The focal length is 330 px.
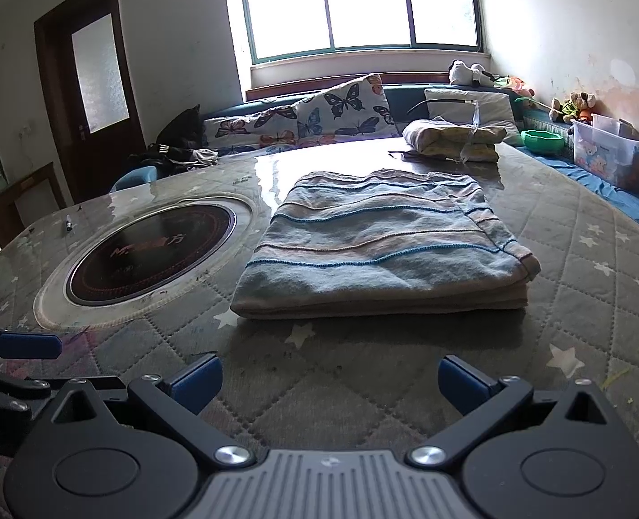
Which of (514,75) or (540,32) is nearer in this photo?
(540,32)

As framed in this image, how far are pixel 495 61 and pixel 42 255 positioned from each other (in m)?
3.263

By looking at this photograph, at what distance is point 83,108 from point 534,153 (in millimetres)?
3376

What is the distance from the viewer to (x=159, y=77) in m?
1.878

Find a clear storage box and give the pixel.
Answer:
[609,150]

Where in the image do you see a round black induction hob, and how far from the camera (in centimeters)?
(150,247), 38.1 centimeters

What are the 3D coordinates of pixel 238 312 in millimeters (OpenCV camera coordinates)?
(-58, 38, 231)

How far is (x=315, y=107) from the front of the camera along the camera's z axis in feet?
6.100

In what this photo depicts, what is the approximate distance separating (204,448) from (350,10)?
3181mm

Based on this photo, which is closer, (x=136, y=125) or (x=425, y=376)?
(x=425, y=376)

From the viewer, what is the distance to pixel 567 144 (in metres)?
1.424

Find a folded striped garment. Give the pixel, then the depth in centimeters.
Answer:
(384, 249), 23.7 centimeters

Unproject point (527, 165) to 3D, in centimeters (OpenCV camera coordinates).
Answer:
(34.3, -16.2, 46.3)

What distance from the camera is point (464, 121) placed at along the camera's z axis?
1833 millimetres

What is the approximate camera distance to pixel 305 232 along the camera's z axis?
0.940 feet

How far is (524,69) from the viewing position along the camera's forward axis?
1.921 meters

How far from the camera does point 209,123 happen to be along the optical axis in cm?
191.1

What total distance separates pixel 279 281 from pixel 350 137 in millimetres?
1814

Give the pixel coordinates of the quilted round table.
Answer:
[600, 290]

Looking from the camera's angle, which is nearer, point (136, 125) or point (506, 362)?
point (506, 362)

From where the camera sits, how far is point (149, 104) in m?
1.974
